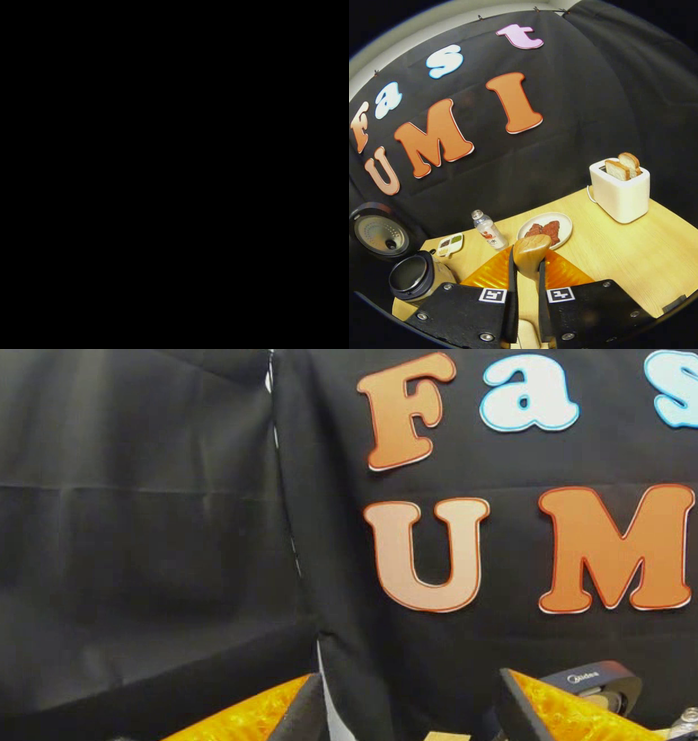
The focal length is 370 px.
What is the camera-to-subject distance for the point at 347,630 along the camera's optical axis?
0.967 meters

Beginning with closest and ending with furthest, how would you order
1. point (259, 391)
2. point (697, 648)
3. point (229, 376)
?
point (697, 648), point (229, 376), point (259, 391)

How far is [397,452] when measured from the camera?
820 mm

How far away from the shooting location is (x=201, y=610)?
67.6cm

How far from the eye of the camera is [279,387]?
980 millimetres

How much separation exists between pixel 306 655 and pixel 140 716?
507 millimetres

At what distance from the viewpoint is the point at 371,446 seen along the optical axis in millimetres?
856

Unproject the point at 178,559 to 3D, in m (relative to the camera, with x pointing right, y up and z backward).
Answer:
(-0.338, -0.038, -0.656)

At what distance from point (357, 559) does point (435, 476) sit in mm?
325

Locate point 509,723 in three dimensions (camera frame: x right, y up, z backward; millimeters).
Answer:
(61, -84, -119)

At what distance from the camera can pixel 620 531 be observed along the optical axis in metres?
0.576

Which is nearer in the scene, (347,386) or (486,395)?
(486,395)

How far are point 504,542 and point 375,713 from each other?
0.704 m

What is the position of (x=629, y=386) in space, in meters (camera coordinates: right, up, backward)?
(0.604, 0.393, -0.535)

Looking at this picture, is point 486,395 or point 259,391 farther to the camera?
point 259,391

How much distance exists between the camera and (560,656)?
0.663 metres

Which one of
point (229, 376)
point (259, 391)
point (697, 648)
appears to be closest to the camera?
point (697, 648)

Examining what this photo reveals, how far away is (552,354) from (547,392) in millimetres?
121

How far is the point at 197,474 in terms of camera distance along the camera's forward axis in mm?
732

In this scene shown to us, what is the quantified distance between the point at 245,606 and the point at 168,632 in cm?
21.6

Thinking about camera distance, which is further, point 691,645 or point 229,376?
point 229,376

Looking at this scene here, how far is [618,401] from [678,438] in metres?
0.168

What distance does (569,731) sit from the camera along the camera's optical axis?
0.083m
